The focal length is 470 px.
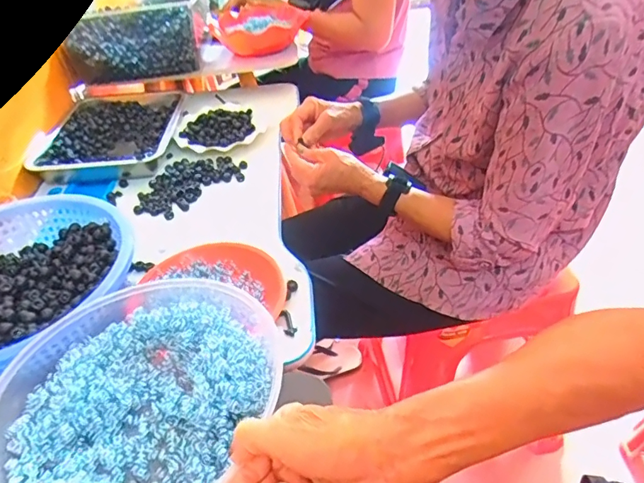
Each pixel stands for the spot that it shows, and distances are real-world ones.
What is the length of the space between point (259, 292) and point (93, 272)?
0.668 feet

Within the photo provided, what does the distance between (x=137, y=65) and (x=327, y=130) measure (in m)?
0.522

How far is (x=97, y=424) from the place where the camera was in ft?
1.206

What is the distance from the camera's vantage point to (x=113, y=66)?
1.001 metres

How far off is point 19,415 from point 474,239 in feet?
1.757

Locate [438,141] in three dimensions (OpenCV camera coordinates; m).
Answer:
(0.170, -0.146, 0.689)

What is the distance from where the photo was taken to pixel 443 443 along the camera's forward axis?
28.5 cm

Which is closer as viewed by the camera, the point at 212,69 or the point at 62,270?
the point at 62,270

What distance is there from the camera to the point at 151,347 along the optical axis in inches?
16.49

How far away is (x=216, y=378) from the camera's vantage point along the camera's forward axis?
1.232 feet

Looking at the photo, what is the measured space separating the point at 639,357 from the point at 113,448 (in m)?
0.373

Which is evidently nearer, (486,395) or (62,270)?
(486,395)

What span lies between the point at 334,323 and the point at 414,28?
102.9cm

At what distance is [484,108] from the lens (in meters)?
0.555

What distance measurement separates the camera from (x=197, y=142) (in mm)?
904

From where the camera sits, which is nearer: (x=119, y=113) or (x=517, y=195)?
(x=517, y=195)

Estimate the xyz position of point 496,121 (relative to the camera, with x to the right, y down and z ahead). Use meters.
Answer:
(0.208, -0.144, 0.563)

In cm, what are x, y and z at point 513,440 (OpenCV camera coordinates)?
(12.2, 12.7, 30.0)

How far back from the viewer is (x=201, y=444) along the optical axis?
1.130 feet

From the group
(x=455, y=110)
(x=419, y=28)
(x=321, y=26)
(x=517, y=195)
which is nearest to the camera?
(x=517, y=195)

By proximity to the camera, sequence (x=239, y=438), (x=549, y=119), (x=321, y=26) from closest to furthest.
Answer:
(x=239, y=438), (x=549, y=119), (x=321, y=26)

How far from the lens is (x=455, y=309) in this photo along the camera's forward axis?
699mm

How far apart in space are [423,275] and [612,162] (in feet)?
0.944
